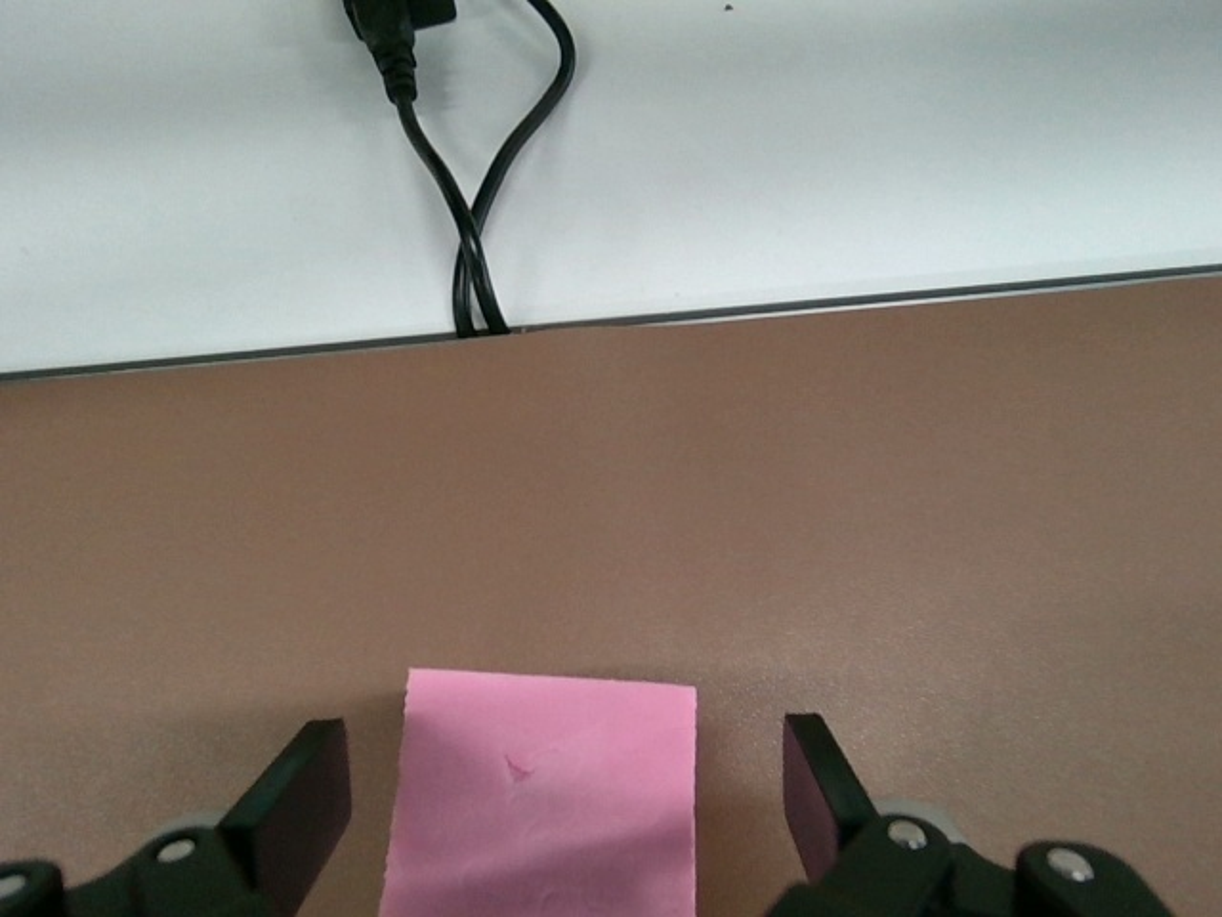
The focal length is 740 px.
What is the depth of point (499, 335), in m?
0.25
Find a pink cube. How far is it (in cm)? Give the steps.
Position in the image: (543, 801)
Endpoints: (398, 792), (695, 792)
Apparent size = 695 - 398 = 297 px
Physical size: about 6.2 cm
Distance = focal length * physical size / apparent size = 740 * 6.2 / 297 = 15.4 cm
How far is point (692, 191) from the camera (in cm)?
28.3
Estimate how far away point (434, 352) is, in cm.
25.2
